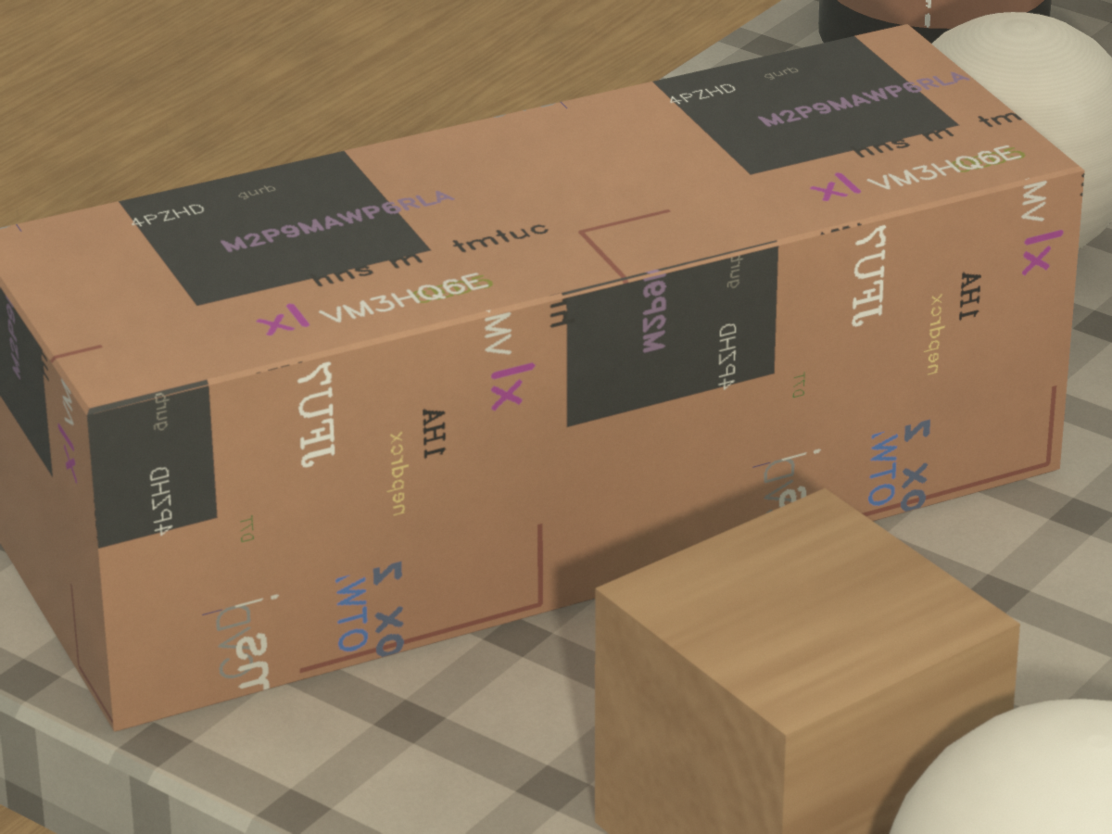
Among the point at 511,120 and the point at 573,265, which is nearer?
the point at 573,265

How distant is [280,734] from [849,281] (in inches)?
5.51

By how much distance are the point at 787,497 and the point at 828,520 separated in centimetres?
7.7

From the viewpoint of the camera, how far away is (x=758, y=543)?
0.659 meters

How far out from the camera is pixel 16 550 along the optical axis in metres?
0.738

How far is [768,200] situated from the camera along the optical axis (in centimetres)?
72.1

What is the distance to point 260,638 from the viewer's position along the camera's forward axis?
2.302 feet

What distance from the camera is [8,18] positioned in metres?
2.851

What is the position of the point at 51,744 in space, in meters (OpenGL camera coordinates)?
(-0.095, -0.062, -0.702)

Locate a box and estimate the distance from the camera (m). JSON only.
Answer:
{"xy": [521, 361], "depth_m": 0.696}

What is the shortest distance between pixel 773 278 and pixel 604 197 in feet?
0.123

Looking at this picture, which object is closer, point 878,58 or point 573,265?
point 573,265

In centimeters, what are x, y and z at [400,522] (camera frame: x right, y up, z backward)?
(-2.9, -2.0, -70.2)

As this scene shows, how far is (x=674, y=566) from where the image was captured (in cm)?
65.3

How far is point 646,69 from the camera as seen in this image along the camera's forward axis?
2776 mm

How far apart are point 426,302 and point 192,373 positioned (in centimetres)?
4.8

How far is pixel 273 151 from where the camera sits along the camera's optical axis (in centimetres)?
267.2

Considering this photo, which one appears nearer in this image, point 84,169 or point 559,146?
point 559,146
